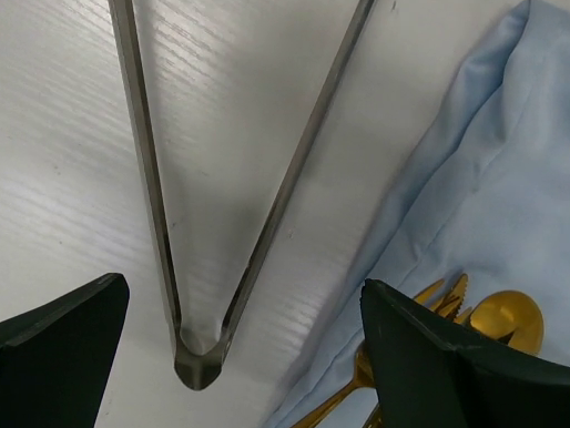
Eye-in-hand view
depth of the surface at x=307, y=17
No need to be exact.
around 16 cm
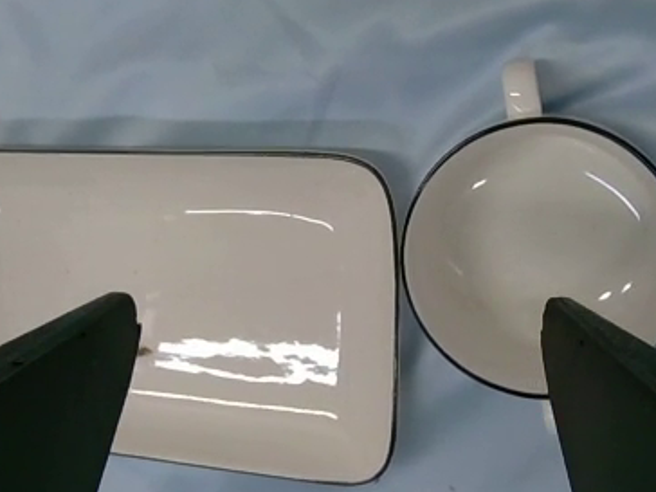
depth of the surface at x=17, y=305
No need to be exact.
around 38 cm
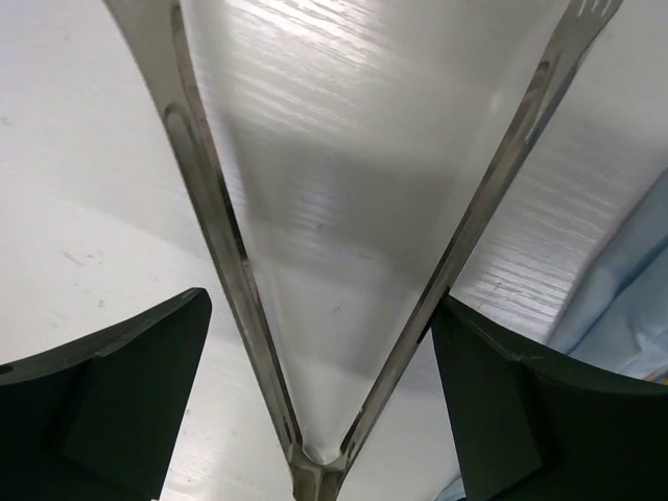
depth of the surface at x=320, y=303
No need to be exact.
around 16 cm
